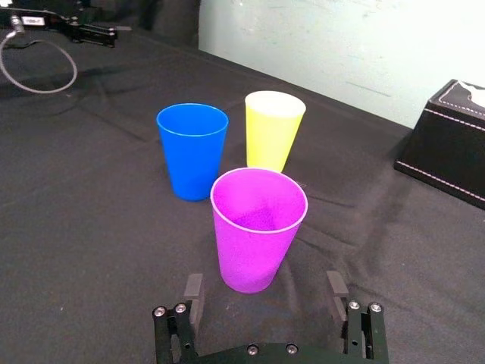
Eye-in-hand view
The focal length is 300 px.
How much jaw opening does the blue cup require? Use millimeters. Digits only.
54
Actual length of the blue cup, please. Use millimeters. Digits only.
94
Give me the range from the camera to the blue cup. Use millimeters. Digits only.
254
